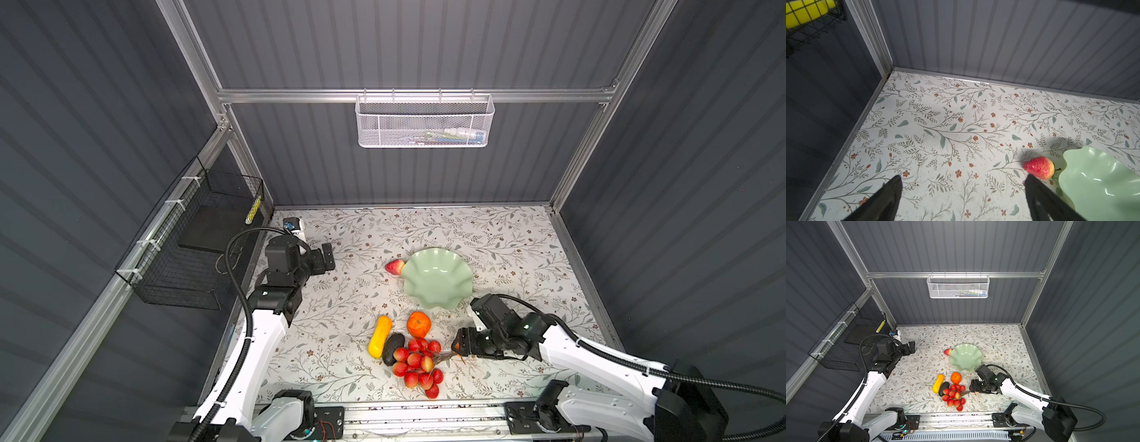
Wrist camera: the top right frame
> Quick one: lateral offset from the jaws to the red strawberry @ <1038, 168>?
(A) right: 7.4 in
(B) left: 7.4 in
A
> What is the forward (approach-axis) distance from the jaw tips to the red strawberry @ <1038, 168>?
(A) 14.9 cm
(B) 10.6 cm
A
